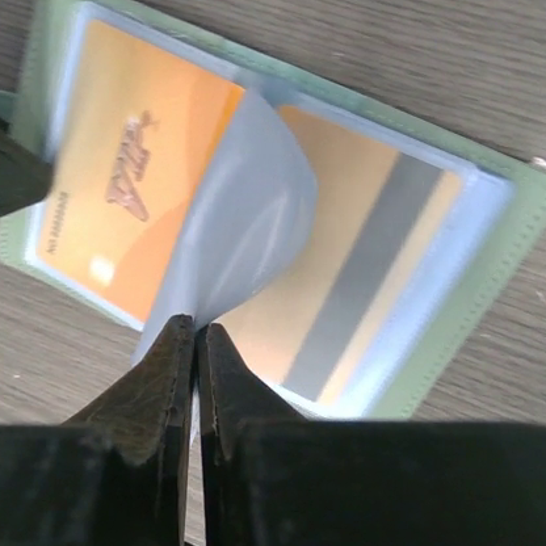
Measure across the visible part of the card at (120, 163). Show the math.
Real size ≈ 8.3 cm
Edge pixels: (71, 279), (168, 52)
Size in pixels = √((168 - 71)² + (279 - 52)²) = 247 px
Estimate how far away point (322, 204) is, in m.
0.166
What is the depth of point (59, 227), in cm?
19.5
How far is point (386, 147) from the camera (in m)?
0.156
